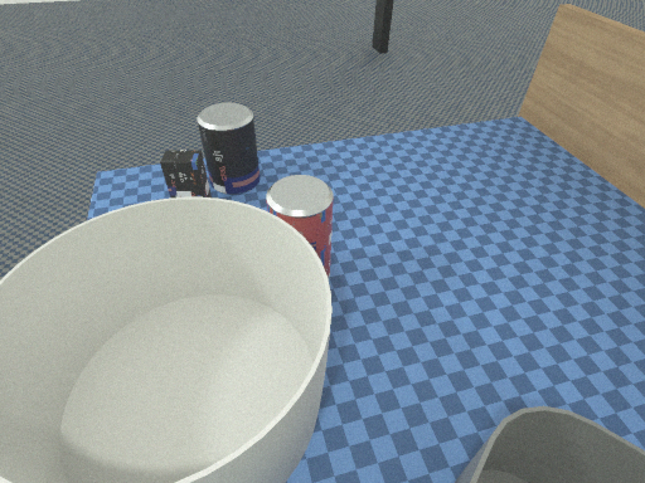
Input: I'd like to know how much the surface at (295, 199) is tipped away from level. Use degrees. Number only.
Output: 0
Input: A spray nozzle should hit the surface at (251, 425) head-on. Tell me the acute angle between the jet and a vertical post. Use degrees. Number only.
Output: 0
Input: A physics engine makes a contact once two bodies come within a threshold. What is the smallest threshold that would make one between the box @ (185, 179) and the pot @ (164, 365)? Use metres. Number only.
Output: 0.140
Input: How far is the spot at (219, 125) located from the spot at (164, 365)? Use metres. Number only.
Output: 0.297
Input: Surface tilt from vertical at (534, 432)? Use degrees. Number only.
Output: 0
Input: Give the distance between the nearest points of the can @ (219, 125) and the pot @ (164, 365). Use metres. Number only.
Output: 0.176
